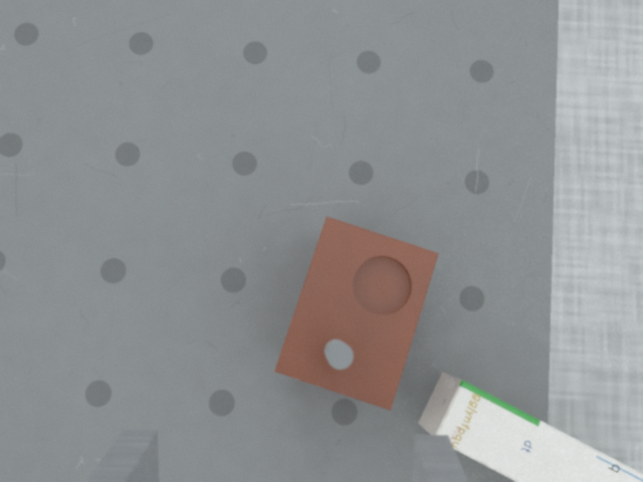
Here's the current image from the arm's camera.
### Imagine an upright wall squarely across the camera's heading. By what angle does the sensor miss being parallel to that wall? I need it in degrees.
~82 degrees

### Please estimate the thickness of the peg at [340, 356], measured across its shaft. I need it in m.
~0.008 meters

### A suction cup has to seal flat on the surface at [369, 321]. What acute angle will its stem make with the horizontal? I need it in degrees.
~90 degrees

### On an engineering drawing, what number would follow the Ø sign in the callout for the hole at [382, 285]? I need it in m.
~0.022 meters

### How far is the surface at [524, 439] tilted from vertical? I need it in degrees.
~90 degrees

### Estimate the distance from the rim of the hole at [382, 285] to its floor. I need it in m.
~0.003 meters

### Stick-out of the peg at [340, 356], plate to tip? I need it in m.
~0.030 meters

